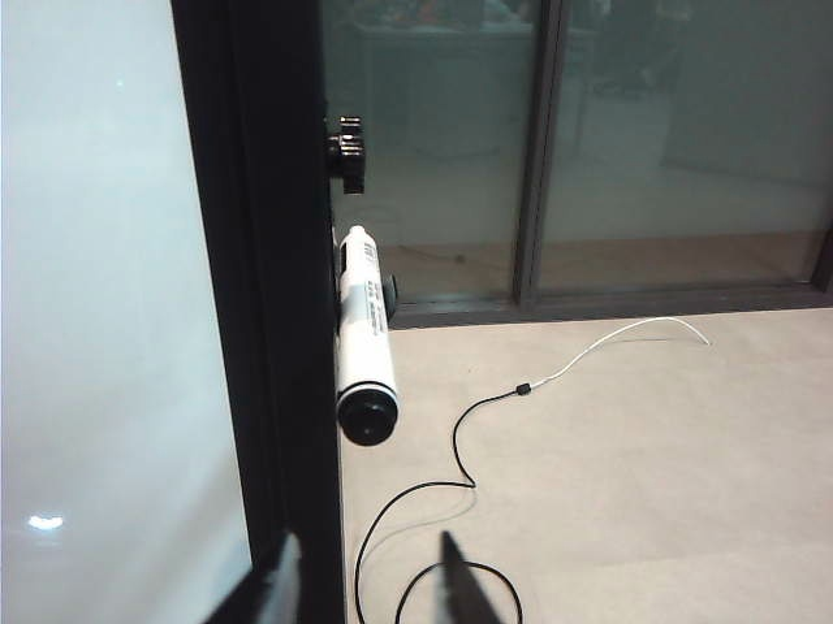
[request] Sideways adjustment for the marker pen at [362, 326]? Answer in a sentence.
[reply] The horizontal offset in the image from the tool tip to the marker pen at [362, 326] is 1 cm left.
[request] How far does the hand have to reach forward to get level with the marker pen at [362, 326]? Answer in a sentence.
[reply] The marker pen at [362, 326] lies ahead of the gripper tips, along the gripper axis, by 8 cm.
